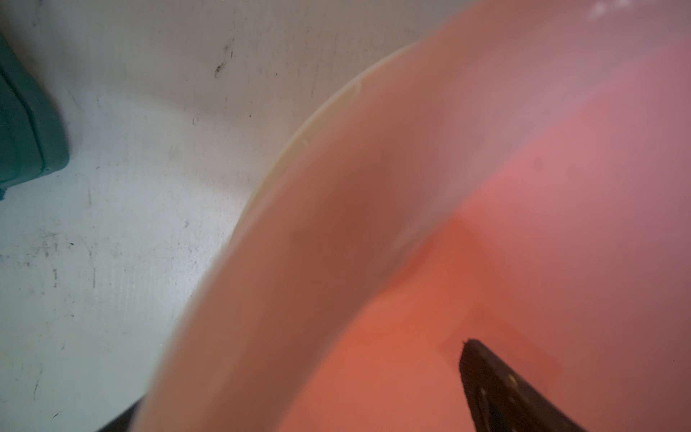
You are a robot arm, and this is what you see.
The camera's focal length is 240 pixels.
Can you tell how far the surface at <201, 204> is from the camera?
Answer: It's 0.184 m away.
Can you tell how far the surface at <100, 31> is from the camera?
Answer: It's 0.144 m away.
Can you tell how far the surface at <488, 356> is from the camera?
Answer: It's 0.080 m away.
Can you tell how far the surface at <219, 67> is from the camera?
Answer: It's 0.165 m away.
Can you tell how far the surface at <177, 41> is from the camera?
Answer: It's 0.155 m away.
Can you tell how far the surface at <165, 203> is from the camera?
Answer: It's 0.178 m away.
